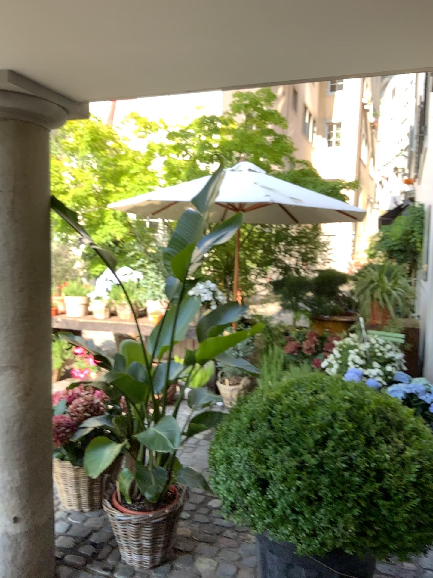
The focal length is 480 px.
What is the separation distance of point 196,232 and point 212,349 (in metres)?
0.63

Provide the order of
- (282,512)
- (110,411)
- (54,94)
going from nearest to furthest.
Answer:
(282,512) → (54,94) → (110,411)

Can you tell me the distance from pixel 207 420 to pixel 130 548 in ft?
2.39

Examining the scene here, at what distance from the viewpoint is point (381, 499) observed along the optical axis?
64.4 inches

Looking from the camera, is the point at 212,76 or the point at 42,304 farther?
the point at 42,304

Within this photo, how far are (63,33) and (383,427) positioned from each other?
5.61ft

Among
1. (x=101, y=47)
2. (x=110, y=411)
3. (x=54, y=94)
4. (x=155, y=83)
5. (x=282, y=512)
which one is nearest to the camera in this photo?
(x=101, y=47)

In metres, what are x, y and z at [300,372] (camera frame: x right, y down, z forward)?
(0.38, 0.39, 2.19)

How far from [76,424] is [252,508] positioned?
119 cm

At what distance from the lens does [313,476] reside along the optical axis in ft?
5.43

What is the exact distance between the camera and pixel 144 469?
7.36 feet

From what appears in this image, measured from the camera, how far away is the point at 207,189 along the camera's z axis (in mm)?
2293

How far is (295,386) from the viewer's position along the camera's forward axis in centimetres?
204

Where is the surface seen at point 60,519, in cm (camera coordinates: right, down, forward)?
(-87, 129, 269)

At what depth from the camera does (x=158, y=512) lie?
224cm

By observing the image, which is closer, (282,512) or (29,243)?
(282,512)

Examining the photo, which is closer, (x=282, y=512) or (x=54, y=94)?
(x=282, y=512)

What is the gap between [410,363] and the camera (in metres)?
4.51

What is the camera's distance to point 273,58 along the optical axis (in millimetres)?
1592

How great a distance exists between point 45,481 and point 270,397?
108 centimetres

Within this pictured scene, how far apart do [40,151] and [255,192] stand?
74.1 inches

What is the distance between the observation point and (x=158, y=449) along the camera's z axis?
86.1 inches

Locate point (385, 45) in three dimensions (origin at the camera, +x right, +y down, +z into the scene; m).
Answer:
(0.52, -0.74, 1.48)
